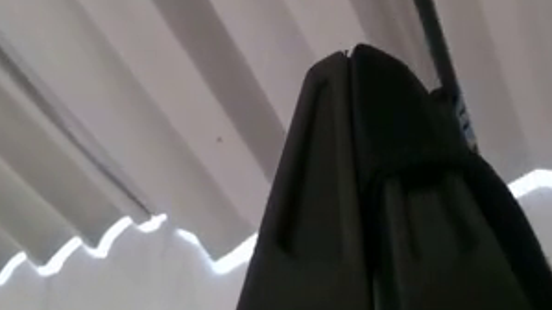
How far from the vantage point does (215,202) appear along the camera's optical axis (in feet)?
5.082

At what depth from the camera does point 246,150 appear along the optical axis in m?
1.436

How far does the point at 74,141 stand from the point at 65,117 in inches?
4.23

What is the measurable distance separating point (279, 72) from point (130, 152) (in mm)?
430

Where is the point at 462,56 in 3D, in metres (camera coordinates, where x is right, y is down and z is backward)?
(0.369, -0.194, -1.159)

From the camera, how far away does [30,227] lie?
188.3cm

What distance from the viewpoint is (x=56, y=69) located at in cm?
130.5

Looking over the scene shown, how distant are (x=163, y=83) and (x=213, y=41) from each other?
154mm

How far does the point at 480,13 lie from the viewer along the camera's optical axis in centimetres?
108.1

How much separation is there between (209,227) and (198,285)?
16.9 cm

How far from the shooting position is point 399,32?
1.151 m

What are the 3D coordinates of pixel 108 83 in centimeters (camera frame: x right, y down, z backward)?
(-36.4, -15.5, -131.0)

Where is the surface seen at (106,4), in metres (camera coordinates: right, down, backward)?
(-0.330, -0.293, -1.155)

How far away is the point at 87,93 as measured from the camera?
4.386ft

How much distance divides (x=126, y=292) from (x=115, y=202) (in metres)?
0.255

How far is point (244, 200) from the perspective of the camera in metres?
1.559

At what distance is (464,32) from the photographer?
1.115 m
